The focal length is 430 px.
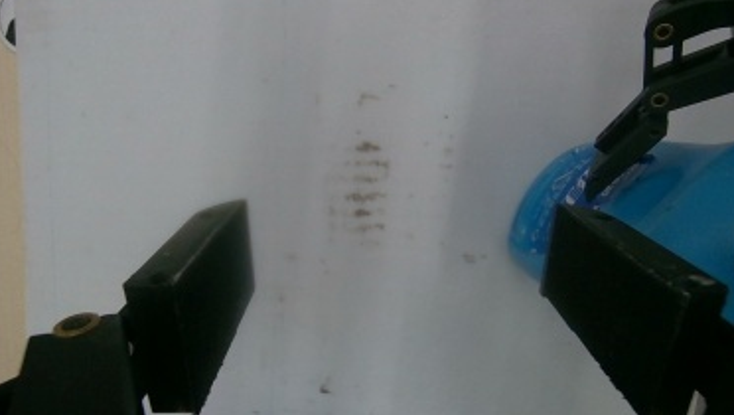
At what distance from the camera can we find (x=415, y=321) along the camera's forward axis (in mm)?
300

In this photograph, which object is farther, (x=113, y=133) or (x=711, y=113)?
(x=113, y=133)

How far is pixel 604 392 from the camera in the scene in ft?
0.968

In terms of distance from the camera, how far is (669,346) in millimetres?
68

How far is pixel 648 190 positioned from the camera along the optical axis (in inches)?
6.29

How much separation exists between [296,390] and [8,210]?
0.280 m

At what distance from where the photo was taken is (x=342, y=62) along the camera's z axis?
11.29 inches

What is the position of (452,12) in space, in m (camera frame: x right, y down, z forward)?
(0.055, -0.126, 0.278)

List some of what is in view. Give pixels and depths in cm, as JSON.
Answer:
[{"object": "bottle", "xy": [687, 200], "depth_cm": 13.8}]

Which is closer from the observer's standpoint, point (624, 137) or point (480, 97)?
point (624, 137)

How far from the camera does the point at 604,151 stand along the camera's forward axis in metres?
0.179

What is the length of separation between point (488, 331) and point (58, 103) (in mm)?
351

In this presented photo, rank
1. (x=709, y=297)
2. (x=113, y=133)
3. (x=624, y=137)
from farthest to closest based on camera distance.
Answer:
(x=113, y=133) > (x=624, y=137) > (x=709, y=297)

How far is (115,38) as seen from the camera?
297 mm

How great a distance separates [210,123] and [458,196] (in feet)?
0.590

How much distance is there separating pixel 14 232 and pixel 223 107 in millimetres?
217

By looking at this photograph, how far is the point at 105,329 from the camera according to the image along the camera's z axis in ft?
0.218

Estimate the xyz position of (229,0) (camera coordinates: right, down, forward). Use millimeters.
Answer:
(-94, -141, 289)
